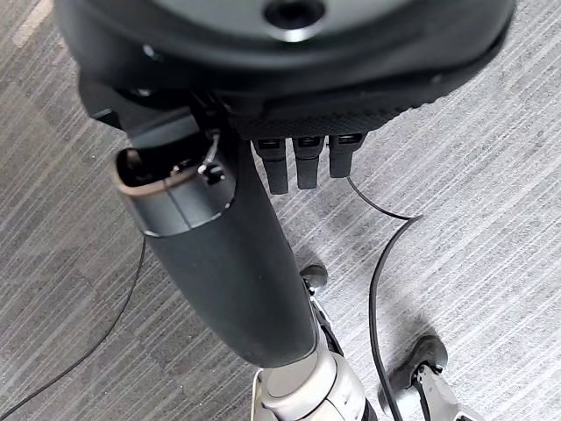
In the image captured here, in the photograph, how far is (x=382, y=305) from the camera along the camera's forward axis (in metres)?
0.598

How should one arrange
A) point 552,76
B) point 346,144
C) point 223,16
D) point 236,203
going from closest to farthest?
point 223,16
point 236,203
point 346,144
point 552,76

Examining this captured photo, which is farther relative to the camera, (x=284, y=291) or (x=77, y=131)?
(x=77, y=131)

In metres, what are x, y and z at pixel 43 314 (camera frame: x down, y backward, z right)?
(0.234, -0.644, -0.583)

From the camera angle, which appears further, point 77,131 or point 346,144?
point 77,131

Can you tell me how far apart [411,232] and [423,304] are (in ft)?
0.536

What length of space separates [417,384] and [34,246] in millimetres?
925

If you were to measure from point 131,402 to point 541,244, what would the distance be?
3.263 feet

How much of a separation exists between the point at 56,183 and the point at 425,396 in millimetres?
914

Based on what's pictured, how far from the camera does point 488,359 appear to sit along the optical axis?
58.3cm

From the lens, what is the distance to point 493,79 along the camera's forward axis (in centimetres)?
53.5

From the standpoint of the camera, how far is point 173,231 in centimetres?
6.2

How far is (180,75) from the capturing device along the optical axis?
0.044 m

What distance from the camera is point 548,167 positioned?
1.756 feet

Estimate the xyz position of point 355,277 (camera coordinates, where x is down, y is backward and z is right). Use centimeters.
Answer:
(12.8, -58.0, 16.4)

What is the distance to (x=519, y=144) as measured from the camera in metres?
0.538

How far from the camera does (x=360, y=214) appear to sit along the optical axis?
574 millimetres

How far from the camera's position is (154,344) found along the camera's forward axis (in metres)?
0.614

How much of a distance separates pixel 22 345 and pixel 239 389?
57.1 cm

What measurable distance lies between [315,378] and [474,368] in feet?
1.933

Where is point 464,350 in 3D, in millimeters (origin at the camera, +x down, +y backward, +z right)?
(291, -586, 407)

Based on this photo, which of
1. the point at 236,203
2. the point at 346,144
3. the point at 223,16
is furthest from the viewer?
the point at 346,144

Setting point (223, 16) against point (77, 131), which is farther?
point (77, 131)
